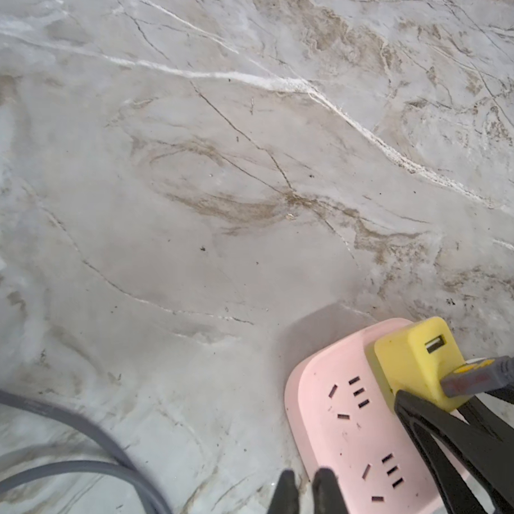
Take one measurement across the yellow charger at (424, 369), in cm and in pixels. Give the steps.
Actual size ≈ 4.6 cm
Endpoints: (381, 389), (461, 354)
Size in pixels = √((461 - 381)² + (389 - 354)²) = 87 px
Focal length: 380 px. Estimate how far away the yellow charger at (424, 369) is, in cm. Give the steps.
Distance = focal length · actual size / size in pixels = 380 · 4.6 / 87 = 20.1 cm
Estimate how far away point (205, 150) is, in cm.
26.1
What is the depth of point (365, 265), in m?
0.274
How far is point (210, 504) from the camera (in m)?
0.196
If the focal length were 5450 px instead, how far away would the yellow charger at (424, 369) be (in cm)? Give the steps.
Distance = focal length · actual size / size in pixels = 5450 · 4.6 / 87 = 288.2 cm
